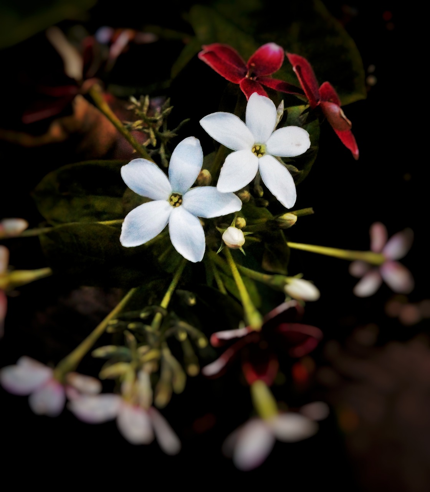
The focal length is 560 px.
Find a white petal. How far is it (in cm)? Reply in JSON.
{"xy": [210, 202], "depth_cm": 16.3}
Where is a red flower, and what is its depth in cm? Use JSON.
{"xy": [265, 344], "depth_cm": 16.8}
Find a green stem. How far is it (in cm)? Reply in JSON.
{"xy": [340, 253], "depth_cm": 18.0}
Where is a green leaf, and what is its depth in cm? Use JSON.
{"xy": [97, 256], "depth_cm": 18.6}
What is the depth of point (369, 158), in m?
0.249
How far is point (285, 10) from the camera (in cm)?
20.4
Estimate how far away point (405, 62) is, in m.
0.240
